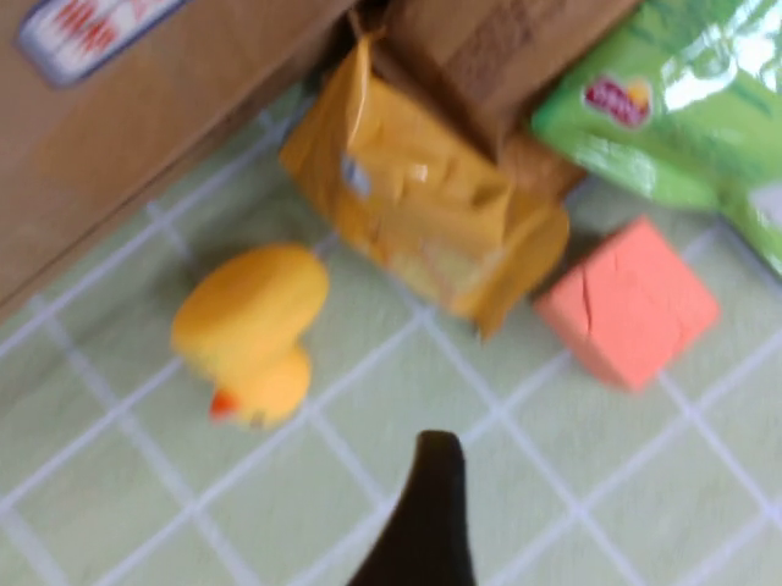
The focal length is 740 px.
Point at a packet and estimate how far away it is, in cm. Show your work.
Location: (406, 189)
Endpoints: (317, 103), (528, 290)
Size in pixels = √((528 - 317)² + (290 - 103)²) = 282 px
Physical size ≈ 8.2 cm
Distance = focal length × physical size / size in pixels = 740 × 8.2 / 282 = 21.5 cm
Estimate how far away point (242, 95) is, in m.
0.204
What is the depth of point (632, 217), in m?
0.243
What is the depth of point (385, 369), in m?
0.240
